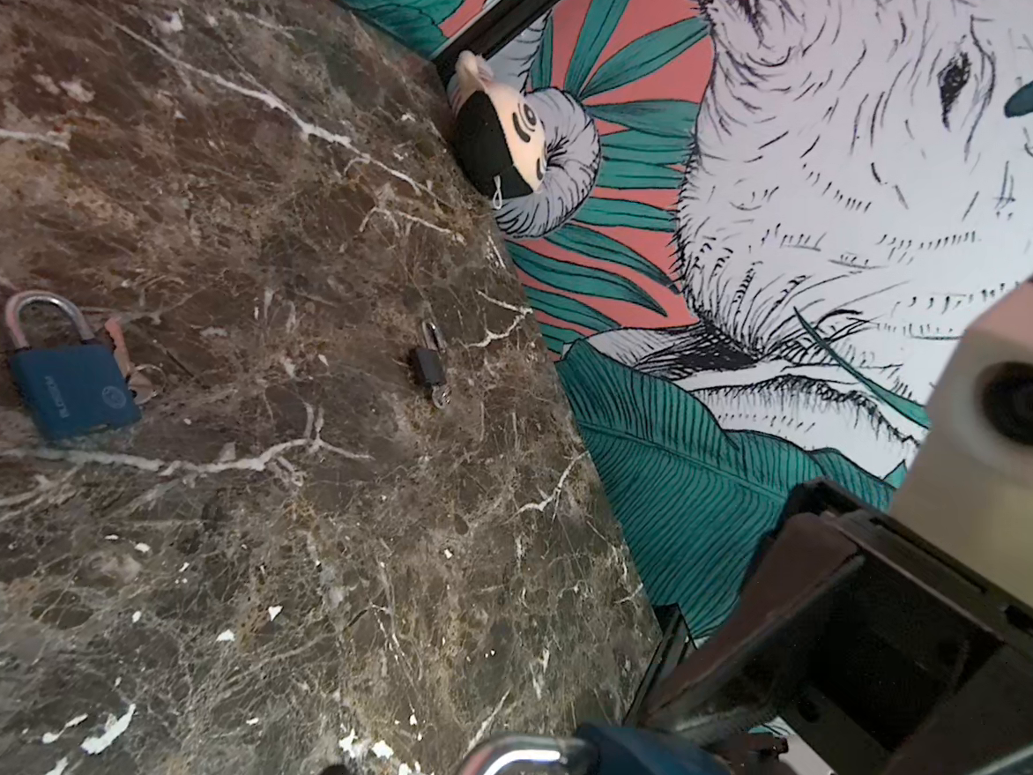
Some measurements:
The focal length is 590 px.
[request] Suppose another picture is butted against this photo's right edge. Is the blue padlock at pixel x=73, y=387 nearer that shared border than the opposite edge?
[reply] no
[request] To reach the blue padlock from the image centre, should the gripper move towards or away from the image's right edge?
[reply] away from
